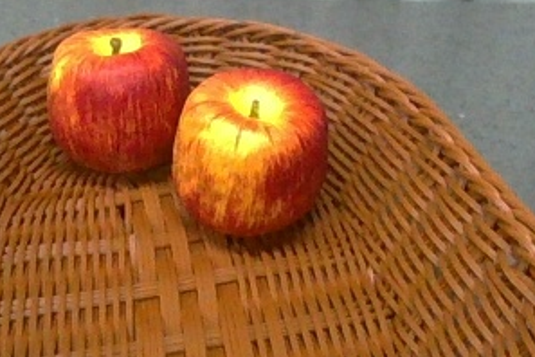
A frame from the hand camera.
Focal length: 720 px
Operator: How wide must the gripper open to fit around the apple at [251, 146]? Use metres. Roughly is fine.
Robot: 0.06m
